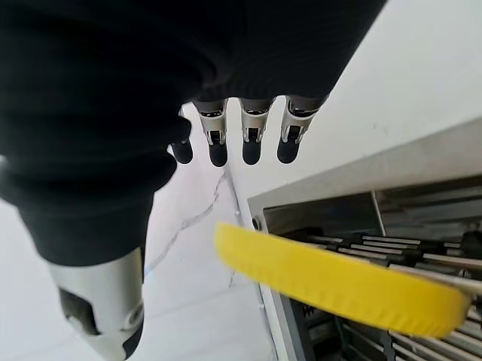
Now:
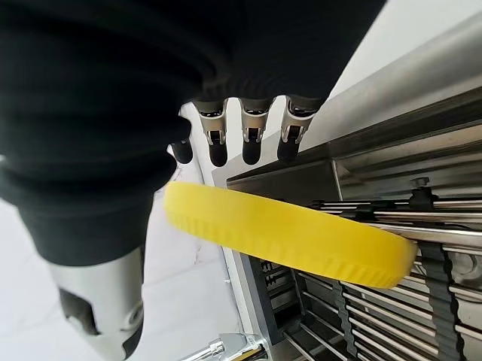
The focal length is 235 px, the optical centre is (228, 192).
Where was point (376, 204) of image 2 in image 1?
[424, 246]
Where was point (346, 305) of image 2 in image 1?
[392, 343]
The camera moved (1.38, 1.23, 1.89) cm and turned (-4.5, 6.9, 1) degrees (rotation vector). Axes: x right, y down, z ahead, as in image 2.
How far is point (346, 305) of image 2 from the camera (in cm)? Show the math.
Match in image 1: (392, 343)
Lens distortion: small
With the camera's turn undone = (392, 343) rotated by (4.5, -6.9, -1) degrees = (349, 307)
Shift in x = 349 - 346 = 3 px, too small to triangulate
Depth by eye ≈ 25.4 cm
